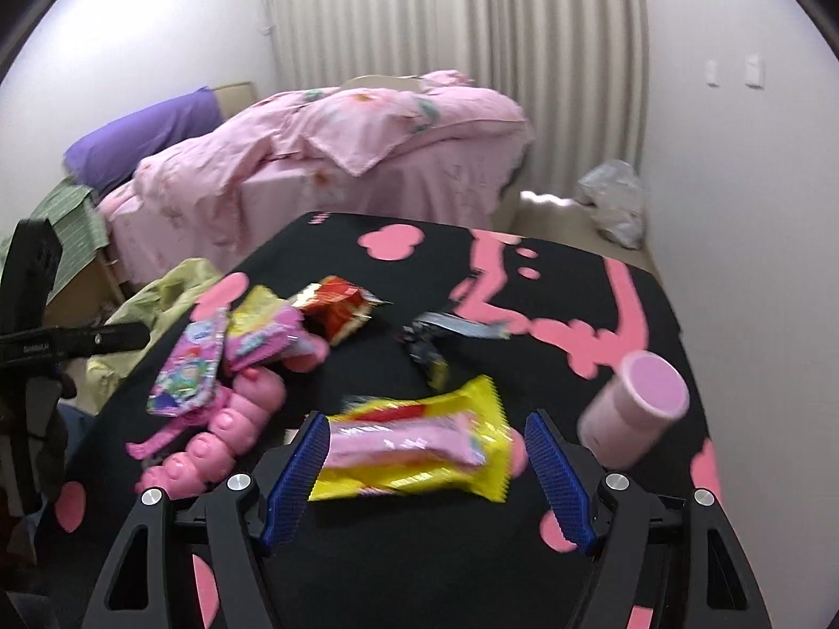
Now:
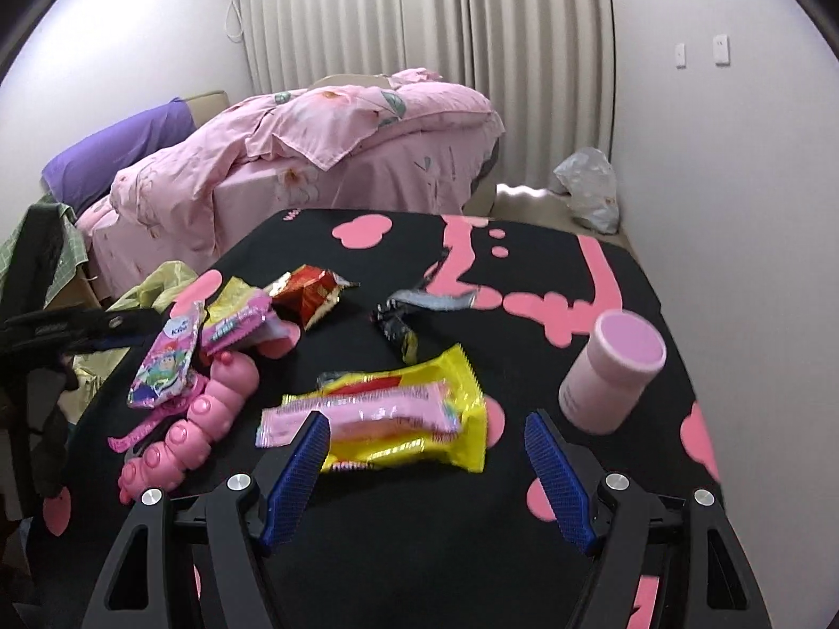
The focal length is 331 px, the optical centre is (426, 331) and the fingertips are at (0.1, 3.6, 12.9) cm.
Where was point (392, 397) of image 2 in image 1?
[419, 427]
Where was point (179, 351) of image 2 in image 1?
[202, 360]
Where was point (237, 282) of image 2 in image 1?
[264, 290]
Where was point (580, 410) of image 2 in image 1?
[600, 446]
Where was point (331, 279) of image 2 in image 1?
[360, 295]
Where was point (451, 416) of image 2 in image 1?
[476, 447]
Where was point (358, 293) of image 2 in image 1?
[387, 310]
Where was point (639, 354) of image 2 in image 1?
[662, 401]
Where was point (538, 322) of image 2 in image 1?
[563, 350]
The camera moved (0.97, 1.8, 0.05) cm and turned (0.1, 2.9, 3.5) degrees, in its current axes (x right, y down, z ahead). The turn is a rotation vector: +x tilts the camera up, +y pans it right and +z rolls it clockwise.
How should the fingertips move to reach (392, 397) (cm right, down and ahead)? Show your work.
In image 1: (419, 427)
Lens distortion: small
With the camera's turn undone = (419, 427) rotated by (-0.1, -2.9, -3.5) degrees = (408, 429)
Parallax in y = 429 - 397 = 32 px
Pixels from centre = 429 - 331 = 98 px
Depth = (focal length · move down - pixels from centre · move ahead) / parallax = (331 · 1.8 - 98 · 0.05) / 32 = (595.8 - 4.9) / 32 = 590.9 / 32 = 18.5 cm
Right of the camera = (x - centre x) · depth / focal length = (392 - 426) · 18.5 / 331 = -1.9 cm
Down from the camera = (y - centre y) · depth / focal length = (397 - 331) · 18.5 / 331 = 3.7 cm
Offset = (right, down, depth) - fingertips = (-1.9, 3.7, 18.5) - (0.1, 3.6, 12.9) = (-2.0, 0.1, 5.6) cm
Between the fingers? no
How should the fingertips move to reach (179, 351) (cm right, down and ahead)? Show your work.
In image 1: (202, 360)
Lens distortion: too large to triangulate
Estimated depth ≈ 20.1 cm
Right of the camera ≈ -19.0 cm
Down from the camera ≈ 1.5 cm
Offset = (right, down, depth) - fingertips = (-19.0, 1.5, 20.1) - (0.1, 3.6, 12.9) = (-19.1, -2.1, 7.2) cm
Between the fingers? no
